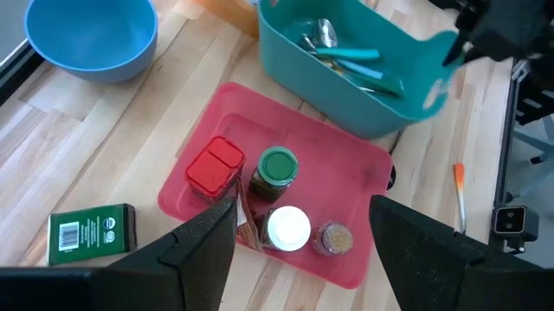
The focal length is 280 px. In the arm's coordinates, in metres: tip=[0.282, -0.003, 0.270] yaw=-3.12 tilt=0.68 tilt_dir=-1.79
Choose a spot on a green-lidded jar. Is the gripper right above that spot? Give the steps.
Green-lidded jar: pixel (275, 172)
Going straight down, the gripper lands at: (257, 231)
Gap right in the image ≈ 0.019 m
Gap up in the image ≈ 0.062 m
Image right, in the arm's axes = (cos(yaw), sin(yaw)) = (cos(-3.12), sin(-3.12)) = (-1.000, -0.022)
Image up, in the arm's axes = (-sin(yaw), cos(yaw)) = (0.022, -1.000)
Move = gap right · image right + gap up · image up = 0.019 · (-1.000, -0.022) + 0.062 · (0.022, -1.000) = (-0.018, -0.062) m
Goal = tip + move = (0.282, -0.003) + (-0.018, -0.062) = (0.264, -0.065) m
Distance to move = √((-0.018)² + (-0.062)²) = 0.065 m
Lined up (within 0.02 m)? 0.065 ≥ 0.02, so no
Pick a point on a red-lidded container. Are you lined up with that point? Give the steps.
Red-lidded container: pixel (214, 169)
Going straight down, the gripper lands at: (257, 231)
Gap right in the image ≈ -0.046 m
Gap up in the image ≈ 0.068 m
Image right, in the arm's axes = (cos(yaw), sin(yaw)) = (cos(-3.12), sin(-3.12)) = (-1.000, -0.022)
Image up, in the arm's axes = (-sin(yaw), cos(yaw)) = (0.022, -1.000)
Move = gap right · image right + gap up · image up = -0.046 · (-1.000, -0.022) + 0.068 · (0.022, -1.000) = (0.047, -0.067) m
Goal = tip + move = (0.282, -0.003) + (0.047, -0.067) = (0.329, -0.070) m
Distance to move = √(0.047² + (-0.067)²) = 0.082 m
Lined up (within 0.02 m)? 0.082 ≥ 0.02, so no
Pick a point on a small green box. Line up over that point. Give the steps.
Small green box: pixel (91, 232)
Going straight down, the gripper lands at: (257, 231)
Gap right in the image ≈ -0.179 m
Gap up in the image ≈ 0.001 m
Image right, in the arm's axes = (cos(yaw), sin(yaw)) = (cos(-3.12), sin(-3.12)) = (-1.000, -0.022)
Image up, in the arm's axes = (-sin(yaw), cos(yaw)) = (0.022, -1.000)
Move = gap right · image right + gap up · image up = -0.179 · (-1.000, -0.022) + 0.001 · (0.022, -1.000) = (0.179, 0.003) m
Goal = tip + move = (0.282, -0.003) + (0.179, 0.003) = (0.461, 0.000) m
Distance to move = √(0.179² + 0.003²) = 0.179 m
Lined up before moving (within 0.02 m)? 0.179 ≥ 0.02, so no
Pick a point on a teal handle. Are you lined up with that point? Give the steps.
Teal handle: pixel (352, 54)
Going straight down, the gripper lands at: (257, 231)
Gap right in the image ≈ 0.165 m
Gap up in the image ≈ 0.295 m
Image right, in the arm's axes = (cos(yaw), sin(yaw)) = (cos(-3.12), sin(-3.12)) = (-1.000, -0.022)
Image up, in the arm's axes = (-sin(yaw), cos(yaw)) = (0.022, -1.000)
Move = gap right · image right + gap up · image up = 0.165 · (-1.000, -0.022) + 0.295 · (0.022, -1.000) = (-0.159, -0.299) m
Goal = tip + move = (0.282, -0.003) + (-0.159, -0.299) = (0.123, -0.302) m
Distance to move = √((-0.159)² + (-0.299)²) = 0.339 m
Lined up (within 0.02 m)? 0.339 ≥ 0.02, so no
